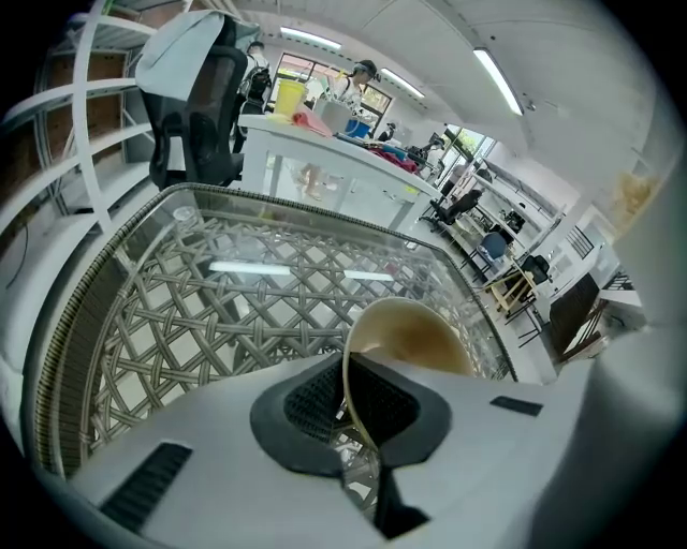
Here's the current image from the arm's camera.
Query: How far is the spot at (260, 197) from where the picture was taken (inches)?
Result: ~9.3 in
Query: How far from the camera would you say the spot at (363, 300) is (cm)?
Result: ~19.5 cm
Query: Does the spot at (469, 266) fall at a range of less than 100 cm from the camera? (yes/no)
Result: no
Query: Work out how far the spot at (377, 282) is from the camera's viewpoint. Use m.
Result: ~0.227 m
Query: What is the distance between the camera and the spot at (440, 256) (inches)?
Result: ~15.0 in
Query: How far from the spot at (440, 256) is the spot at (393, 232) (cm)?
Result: ~15.3 cm
